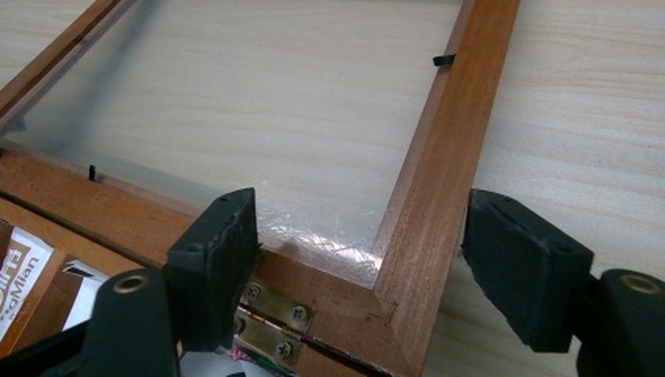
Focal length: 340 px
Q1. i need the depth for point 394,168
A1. about 0.154 m

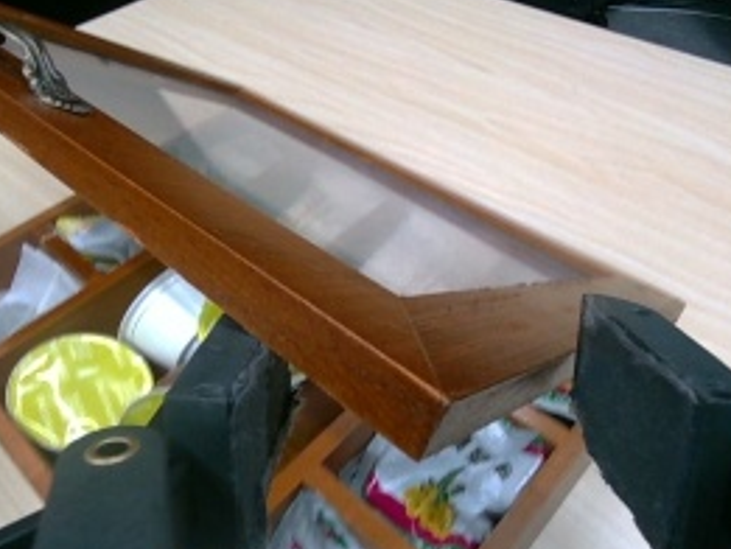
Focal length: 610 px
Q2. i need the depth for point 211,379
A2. about 0.069 m

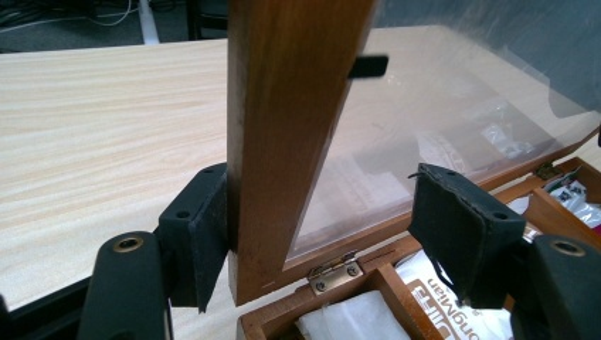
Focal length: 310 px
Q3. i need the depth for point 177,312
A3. about 0.155 m

